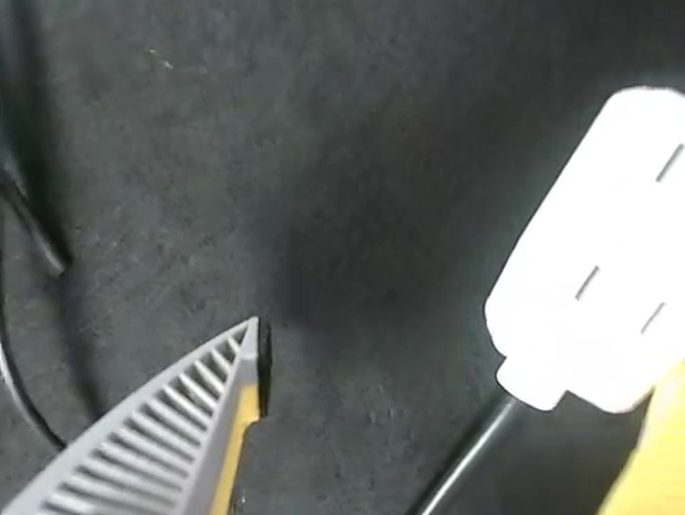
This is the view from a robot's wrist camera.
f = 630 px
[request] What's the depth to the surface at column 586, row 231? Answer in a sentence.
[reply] The surface at column 586, row 231 sits 11 centimetres from the camera.
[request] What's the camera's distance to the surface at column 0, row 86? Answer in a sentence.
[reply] The surface at column 0, row 86 sits 13 centimetres from the camera.
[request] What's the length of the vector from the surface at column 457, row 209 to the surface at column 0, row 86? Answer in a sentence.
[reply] distance from the surface at column 457, row 209 to the surface at column 0, row 86 is roughly 10 centimetres
